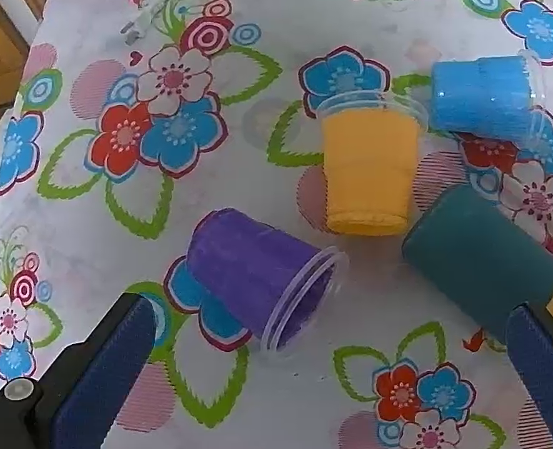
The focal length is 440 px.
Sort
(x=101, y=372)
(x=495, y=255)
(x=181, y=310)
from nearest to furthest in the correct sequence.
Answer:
(x=101, y=372) → (x=495, y=255) → (x=181, y=310)

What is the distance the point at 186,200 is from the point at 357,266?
0.135 meters

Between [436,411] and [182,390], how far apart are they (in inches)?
6.74

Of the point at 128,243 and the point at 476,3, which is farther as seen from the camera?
the point at 476,3

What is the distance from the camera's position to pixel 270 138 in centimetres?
33.7

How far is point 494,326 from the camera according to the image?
24.2 cm

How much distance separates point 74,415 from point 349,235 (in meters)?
0.250

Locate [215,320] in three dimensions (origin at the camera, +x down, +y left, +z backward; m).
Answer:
(0.066, 0.043, -0.297)

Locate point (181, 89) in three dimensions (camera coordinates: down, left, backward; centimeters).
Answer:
(-11.4, 8.3, -36.0)

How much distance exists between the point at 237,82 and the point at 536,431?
363 mm

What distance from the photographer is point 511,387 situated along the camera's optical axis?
0.260 metres

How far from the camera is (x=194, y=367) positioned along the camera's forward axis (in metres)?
0.288

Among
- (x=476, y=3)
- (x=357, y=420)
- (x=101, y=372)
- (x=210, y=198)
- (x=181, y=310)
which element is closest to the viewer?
(x=101, y=372)

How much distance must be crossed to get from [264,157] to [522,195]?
20.3cm

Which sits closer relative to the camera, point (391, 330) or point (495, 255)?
point (495, 255)

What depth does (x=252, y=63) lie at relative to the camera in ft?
1.189

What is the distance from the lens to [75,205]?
334mm

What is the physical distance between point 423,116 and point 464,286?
0.151m

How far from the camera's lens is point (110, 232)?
323 millimetres

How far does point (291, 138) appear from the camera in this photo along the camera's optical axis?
335 millimetres

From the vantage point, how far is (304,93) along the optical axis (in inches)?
13.68

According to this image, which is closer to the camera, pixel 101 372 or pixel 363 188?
pixel 101 372

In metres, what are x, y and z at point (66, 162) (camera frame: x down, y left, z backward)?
(-0.049, 0.184, -0.348)
